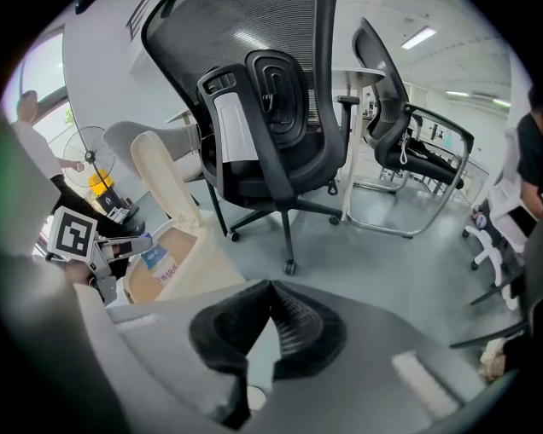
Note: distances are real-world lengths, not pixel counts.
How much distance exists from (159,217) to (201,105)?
1.354 meters

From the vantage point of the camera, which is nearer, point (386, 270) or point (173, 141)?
point (173, 141)

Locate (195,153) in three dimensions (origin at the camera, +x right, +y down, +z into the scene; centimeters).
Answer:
(-37.1, -31.5, 54.6)

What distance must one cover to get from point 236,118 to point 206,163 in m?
0.234

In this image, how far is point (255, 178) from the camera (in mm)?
351

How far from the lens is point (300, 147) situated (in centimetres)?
31.4

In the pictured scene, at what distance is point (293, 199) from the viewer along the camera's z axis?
1.095 feet

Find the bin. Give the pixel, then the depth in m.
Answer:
(189, 263), 0.223 m

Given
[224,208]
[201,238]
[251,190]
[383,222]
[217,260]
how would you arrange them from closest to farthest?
[201,238] → [217,260] → [251,190] → [383,222] → [224,208]

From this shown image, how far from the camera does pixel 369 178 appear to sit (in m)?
0.990

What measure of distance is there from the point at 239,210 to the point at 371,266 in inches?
35.94

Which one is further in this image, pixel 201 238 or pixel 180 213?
pixel 180 213

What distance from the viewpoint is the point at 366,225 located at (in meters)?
0.668

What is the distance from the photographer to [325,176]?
0.989 feet

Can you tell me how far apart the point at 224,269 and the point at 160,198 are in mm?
269

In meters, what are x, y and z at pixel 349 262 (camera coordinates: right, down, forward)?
(0.379, 0.220, 0.553)

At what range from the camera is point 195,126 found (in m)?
0.454

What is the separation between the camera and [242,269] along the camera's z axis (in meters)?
0.618
